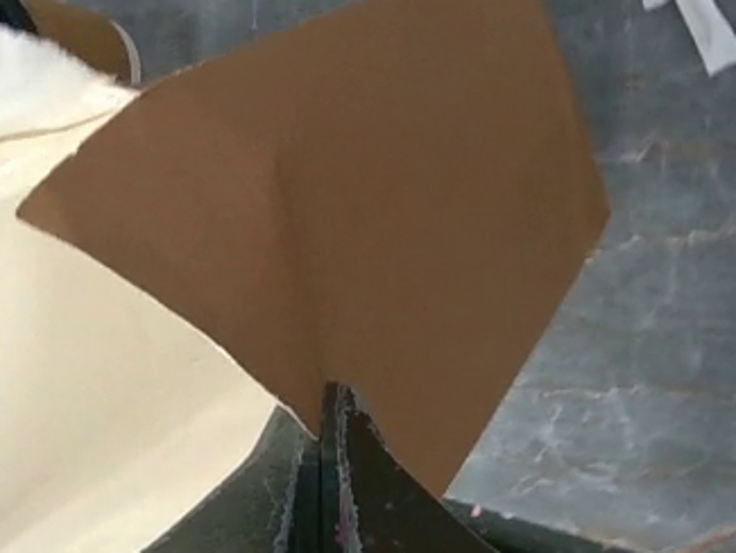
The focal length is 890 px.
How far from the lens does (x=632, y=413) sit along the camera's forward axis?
405mm

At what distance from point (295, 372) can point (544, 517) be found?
32.5 centimetres

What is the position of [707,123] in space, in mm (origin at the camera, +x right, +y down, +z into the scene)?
(140, -63, 371)

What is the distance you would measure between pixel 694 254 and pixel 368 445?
30.7cm

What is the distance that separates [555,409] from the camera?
1.378ft

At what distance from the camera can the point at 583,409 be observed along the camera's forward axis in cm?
41.4

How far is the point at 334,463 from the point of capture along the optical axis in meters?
0.104

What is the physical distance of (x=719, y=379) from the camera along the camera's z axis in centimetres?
38.6

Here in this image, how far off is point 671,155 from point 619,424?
123mm

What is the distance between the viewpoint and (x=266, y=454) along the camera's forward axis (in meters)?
0.106

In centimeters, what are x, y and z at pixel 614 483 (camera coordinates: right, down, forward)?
(11.4, 9.6, 41.4)

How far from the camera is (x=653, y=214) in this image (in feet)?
1.266

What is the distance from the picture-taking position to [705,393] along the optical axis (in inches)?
15.35

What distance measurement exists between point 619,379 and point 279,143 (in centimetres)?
29.8

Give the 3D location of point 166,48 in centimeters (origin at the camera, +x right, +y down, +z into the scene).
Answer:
(-11.0, -12.4, 47.8)

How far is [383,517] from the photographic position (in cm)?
8.7

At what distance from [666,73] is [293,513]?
33.2cm
